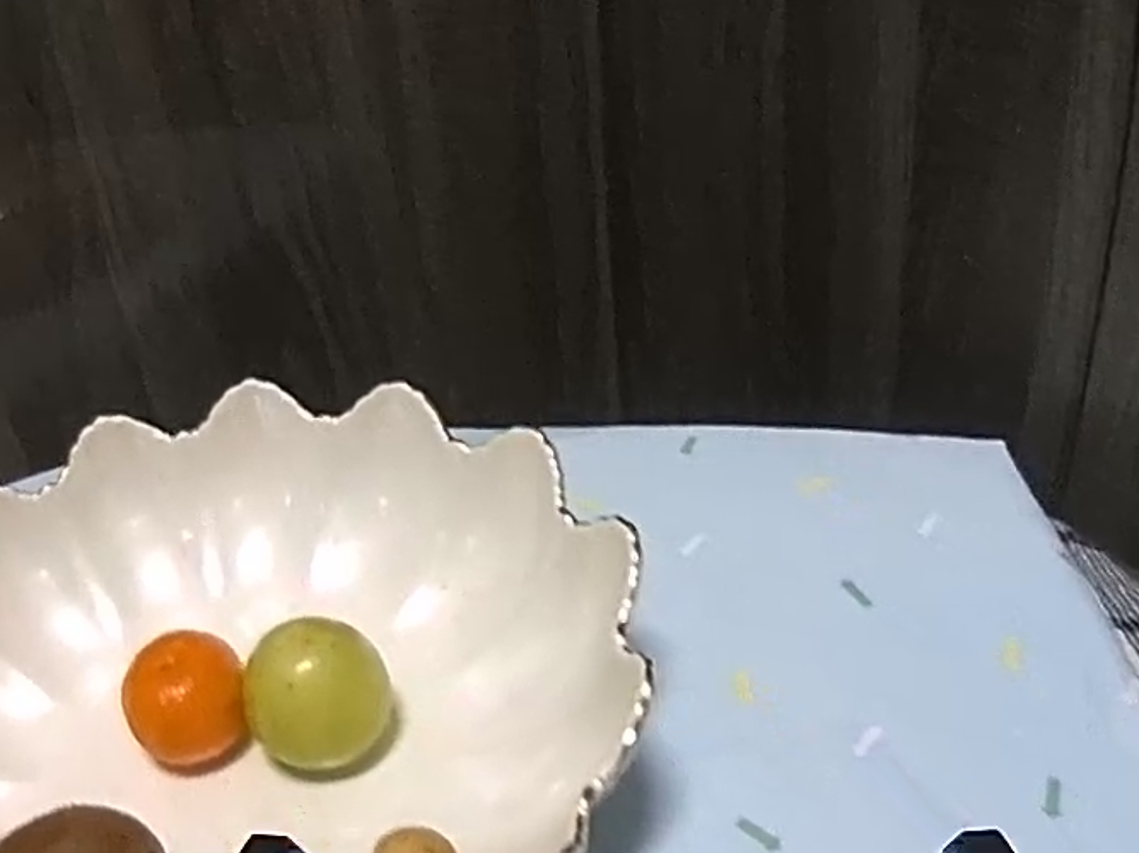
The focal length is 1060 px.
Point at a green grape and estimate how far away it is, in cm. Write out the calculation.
Pixel: (316, 705)
Endpoints: (318, 618), (318, 771)
Size in pixels = 771 - 618 = 153 px
Actual size ≈ 4.8 cm
Distance from the camera = focal length * actual size / size in pixels = 1060 * 4.8 / 153 = 33.3 cm
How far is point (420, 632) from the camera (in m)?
0.374
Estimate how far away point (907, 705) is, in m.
0.345
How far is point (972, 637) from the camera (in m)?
0.363
